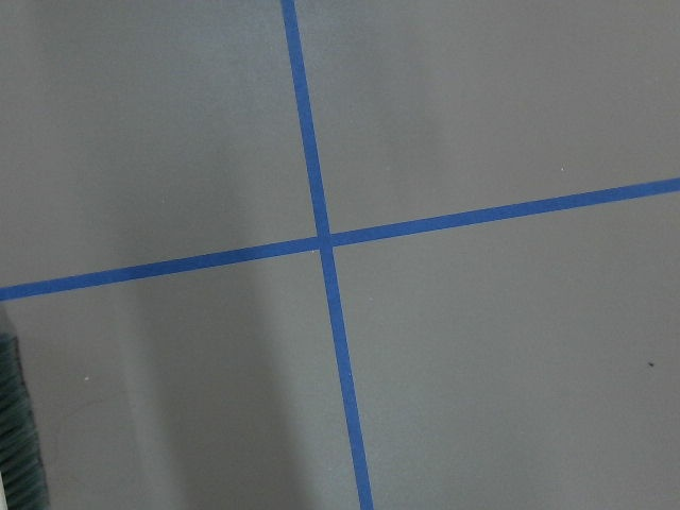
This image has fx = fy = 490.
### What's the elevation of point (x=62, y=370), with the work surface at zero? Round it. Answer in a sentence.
Point (x=62, y=370) is 0 in above the work surface.

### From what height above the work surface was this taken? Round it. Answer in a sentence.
The lens's height over the work surface is 15 in.

